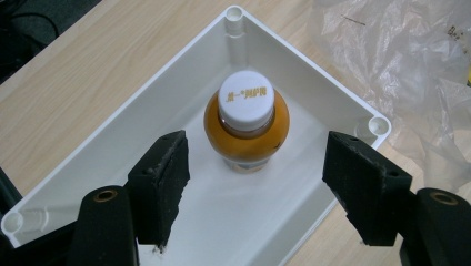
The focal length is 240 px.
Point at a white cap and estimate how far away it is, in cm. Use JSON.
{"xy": [246, 96], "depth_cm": 12.8}
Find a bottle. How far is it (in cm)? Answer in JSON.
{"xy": [246, 113], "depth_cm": 12.6}
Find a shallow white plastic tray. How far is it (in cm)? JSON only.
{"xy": [250, 215], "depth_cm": 27.1}
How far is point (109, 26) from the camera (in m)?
0.342
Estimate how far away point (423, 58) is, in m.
0.220
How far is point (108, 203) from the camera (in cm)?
6.3
